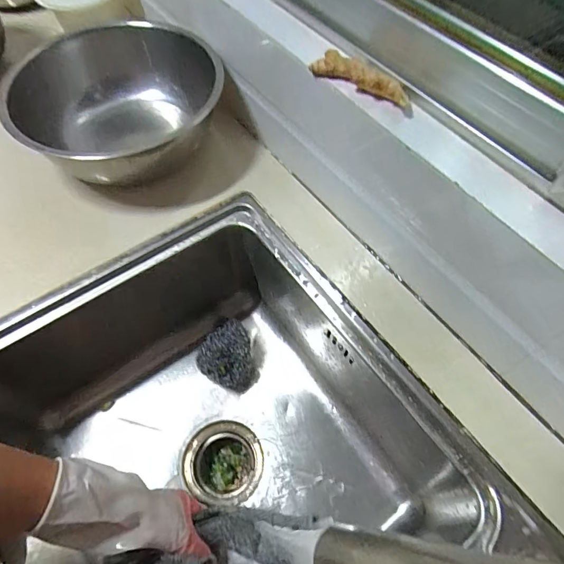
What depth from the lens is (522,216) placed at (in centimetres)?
33.1

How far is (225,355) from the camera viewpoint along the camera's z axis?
61.4 centimetres

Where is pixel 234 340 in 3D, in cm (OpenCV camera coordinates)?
(-7.3, 8.9, 63.0)

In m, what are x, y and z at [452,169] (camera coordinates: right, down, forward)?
(0.147, -0.097, 0.357)

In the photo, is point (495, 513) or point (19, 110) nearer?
point (495, 513)

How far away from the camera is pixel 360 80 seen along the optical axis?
398 millimetres

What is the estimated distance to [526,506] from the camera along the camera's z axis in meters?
0.372

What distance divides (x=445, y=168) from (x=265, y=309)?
39.1 cm

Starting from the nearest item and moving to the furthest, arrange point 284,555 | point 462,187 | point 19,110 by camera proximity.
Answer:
point 462,187
point 284,555
point 19,110

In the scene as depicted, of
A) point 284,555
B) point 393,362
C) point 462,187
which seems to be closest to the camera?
point 462,187

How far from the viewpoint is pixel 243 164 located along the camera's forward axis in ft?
2.005

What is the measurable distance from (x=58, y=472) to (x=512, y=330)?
1.448ft

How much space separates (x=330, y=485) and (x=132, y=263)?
391mm

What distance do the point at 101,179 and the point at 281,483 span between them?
0.479 meters

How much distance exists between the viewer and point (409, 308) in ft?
1.586

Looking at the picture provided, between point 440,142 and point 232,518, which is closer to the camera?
point 440,142

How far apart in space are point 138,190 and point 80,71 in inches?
7.32

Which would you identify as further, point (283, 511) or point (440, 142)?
point (283, 511)

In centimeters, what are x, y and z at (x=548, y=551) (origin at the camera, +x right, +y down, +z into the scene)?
(22.6, 22.9, 35.1)

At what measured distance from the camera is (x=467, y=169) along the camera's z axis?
357 mm

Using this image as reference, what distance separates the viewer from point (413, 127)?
1.261ft

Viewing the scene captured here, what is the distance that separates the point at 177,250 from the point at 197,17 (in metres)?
0.392

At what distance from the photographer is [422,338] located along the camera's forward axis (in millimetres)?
475
